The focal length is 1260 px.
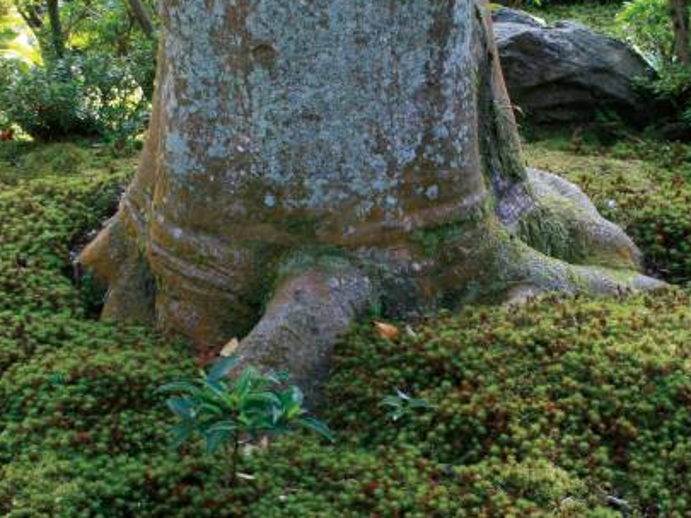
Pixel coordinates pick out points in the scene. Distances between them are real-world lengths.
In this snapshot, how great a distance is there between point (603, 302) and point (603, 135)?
7.24 feet

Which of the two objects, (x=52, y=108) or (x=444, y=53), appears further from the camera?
(x=52, y=108)

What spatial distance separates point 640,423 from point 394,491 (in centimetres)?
78

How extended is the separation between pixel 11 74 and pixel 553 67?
258 cm

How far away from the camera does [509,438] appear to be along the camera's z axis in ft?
11.9

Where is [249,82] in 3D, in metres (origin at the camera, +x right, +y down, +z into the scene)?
(-0.29, -0.55, 3.97)

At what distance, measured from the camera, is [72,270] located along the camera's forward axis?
4.64 metres

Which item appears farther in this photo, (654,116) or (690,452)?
(654,116)

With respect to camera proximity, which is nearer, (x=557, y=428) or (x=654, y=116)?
(x=557, y=428)

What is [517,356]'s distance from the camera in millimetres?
3834

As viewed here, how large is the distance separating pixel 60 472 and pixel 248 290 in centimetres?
85

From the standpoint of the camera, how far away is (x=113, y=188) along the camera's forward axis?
504 cm

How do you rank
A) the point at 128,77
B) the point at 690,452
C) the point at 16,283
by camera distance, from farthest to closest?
the point at 128,77
the point at 16,283
the point at 690,452

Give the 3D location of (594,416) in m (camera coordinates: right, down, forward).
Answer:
(0.73, 0.46, 3.65)

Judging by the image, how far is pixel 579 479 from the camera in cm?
349

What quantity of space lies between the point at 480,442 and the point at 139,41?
3287mm

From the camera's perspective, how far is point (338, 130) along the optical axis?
3965mm

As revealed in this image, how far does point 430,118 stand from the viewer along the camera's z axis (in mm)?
4058

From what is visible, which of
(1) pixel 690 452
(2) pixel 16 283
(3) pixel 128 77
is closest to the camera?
(1) pixel 690 452

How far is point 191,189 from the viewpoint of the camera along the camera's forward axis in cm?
414

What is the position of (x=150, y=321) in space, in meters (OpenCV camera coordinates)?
(-0.65, 0.21, 4.28)

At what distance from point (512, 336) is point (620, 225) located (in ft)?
3.92

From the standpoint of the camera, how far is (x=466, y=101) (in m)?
4.16
